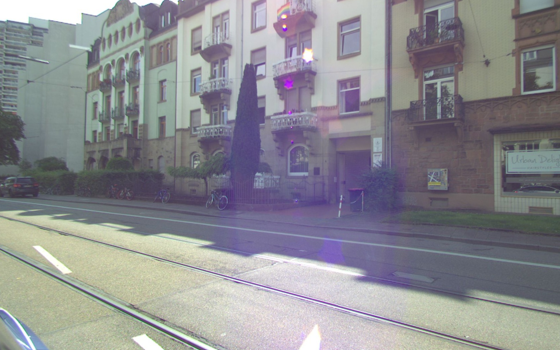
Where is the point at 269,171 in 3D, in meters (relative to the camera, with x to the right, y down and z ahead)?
(-0.61, -0.22, 19.64)

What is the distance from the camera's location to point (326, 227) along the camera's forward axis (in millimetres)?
11614

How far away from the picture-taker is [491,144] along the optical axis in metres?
14.9

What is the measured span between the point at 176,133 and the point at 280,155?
1259cm

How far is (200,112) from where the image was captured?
28.7 m

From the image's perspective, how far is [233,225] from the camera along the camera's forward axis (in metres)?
11.9

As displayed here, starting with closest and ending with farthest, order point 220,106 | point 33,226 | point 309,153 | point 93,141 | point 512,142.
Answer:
point 33,226 → point 512,142 → point 309,153 → point 220,106 → point 93,141

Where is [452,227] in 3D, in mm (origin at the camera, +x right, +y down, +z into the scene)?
(5500, 1634, 10460)

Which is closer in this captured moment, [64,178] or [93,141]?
[64,178]

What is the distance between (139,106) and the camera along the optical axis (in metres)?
33.8

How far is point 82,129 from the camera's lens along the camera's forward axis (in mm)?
48341

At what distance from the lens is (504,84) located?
14.5m

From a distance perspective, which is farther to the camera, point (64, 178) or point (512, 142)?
point (64, 178)

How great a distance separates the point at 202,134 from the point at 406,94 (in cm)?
1711

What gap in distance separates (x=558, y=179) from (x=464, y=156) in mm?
3623

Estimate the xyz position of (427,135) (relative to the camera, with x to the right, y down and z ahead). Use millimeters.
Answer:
(7477, -1937, 16639)

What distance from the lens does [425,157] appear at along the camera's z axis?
16.6m

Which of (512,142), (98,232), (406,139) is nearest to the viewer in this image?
(98,232)

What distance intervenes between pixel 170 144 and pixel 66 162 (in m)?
25.5

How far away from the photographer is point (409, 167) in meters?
17.2

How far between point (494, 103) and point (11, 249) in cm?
1772

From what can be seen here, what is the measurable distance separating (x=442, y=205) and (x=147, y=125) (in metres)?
28.1

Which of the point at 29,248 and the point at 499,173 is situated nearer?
the point at 29,248
